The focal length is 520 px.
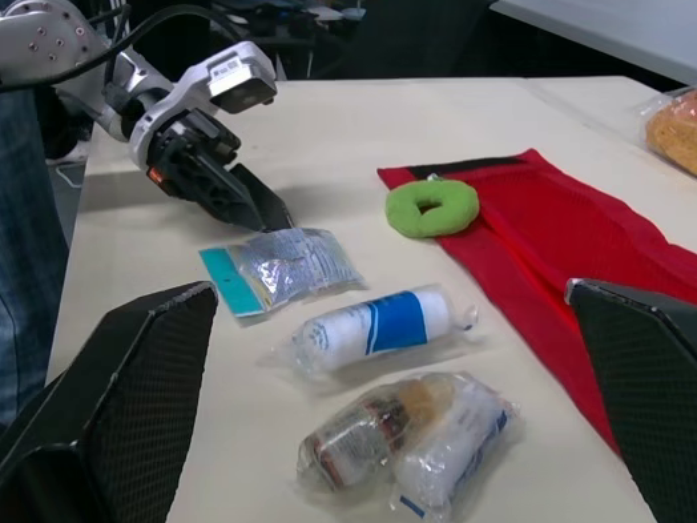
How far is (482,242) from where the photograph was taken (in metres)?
0.390

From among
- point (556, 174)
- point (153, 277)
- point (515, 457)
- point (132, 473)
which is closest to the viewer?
point (132, 473)

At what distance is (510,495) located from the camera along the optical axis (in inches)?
9.03

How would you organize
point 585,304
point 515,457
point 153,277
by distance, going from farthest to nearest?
point 153,277, point 515,457, point 585,304

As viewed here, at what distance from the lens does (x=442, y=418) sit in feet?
0.810

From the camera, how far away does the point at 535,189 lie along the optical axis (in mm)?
469

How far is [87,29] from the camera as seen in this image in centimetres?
37.2

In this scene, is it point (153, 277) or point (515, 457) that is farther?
point (153, 277)

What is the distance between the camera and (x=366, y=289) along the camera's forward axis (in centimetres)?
34.5

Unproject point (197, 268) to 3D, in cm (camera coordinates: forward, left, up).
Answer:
(35.0, 10.2, -0.4)

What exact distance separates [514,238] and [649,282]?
3.82 inches

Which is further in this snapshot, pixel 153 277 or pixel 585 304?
pixel 153 277

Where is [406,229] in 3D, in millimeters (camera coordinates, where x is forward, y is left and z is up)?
(399, -44, 24)

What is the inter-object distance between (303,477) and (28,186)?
579 millimetres

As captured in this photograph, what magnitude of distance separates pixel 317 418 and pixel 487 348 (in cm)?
11.3

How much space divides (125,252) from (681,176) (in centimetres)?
54.0

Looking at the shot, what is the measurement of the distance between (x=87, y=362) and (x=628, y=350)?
0.261 ft

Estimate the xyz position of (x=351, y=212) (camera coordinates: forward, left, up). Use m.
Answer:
(0.416, -0.003, 0.039)

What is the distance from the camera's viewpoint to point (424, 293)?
30.8 cm

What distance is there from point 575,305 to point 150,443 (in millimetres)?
79

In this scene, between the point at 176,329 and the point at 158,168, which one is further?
the point at 158,168

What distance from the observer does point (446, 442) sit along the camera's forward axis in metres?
0.236

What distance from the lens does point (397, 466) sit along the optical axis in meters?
0.230
